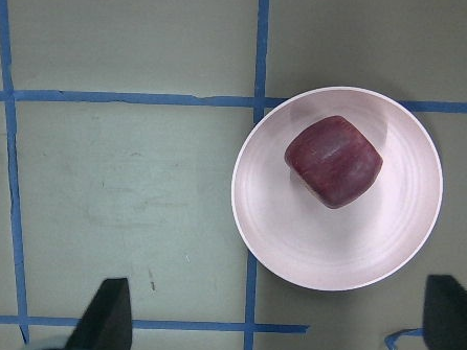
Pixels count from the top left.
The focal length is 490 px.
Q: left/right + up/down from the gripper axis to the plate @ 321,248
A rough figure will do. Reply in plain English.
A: To line the gripper up with the plate @ 321,248 in its own frame, it should move 2 inches right and 4 inches down.
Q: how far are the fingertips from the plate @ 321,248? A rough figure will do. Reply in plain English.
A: The plate @ 321,248 sits 14 inches from the gripper's fingertips.
